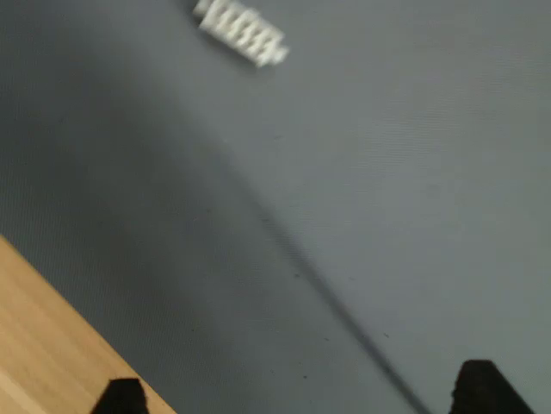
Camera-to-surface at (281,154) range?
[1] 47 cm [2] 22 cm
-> [2] 22 cm
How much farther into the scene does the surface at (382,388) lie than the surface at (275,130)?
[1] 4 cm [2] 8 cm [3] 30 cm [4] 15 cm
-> [1] 4 cm
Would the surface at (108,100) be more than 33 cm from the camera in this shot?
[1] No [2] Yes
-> [1] No
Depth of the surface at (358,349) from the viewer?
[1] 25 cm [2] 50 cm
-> [1] 25 cm
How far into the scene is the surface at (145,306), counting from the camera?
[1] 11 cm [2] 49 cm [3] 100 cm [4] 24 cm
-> [4] 24 cm
